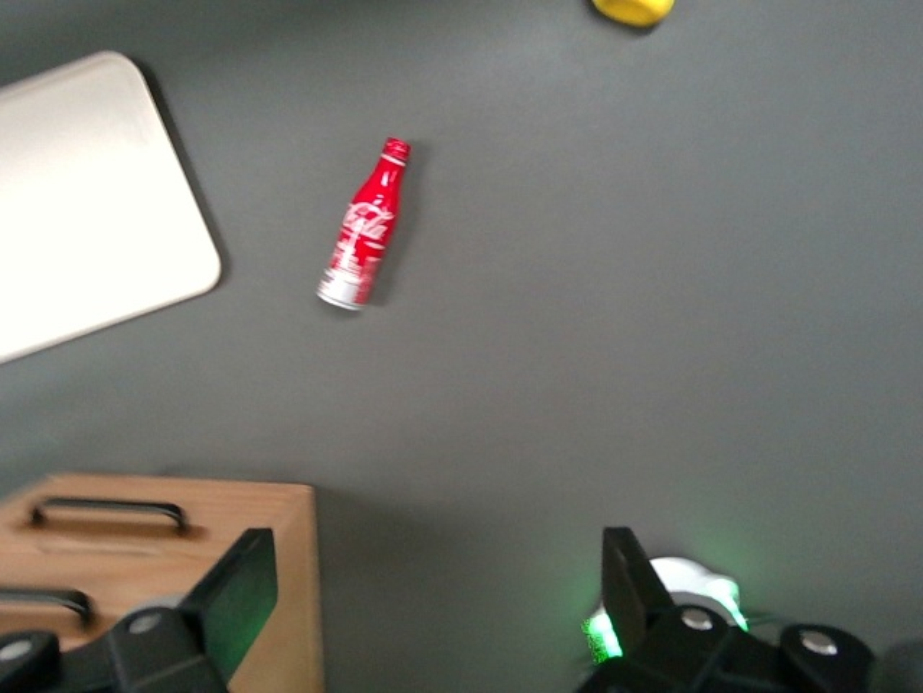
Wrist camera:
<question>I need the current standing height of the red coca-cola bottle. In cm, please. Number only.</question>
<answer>5.2</answer>
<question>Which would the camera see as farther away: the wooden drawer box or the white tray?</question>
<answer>white tray</answer>
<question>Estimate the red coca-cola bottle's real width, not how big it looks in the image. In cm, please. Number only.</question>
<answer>5.1</answer>
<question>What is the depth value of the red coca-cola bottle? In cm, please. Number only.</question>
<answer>58.0</answer>
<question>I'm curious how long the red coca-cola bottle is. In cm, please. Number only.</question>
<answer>18.5</answer>
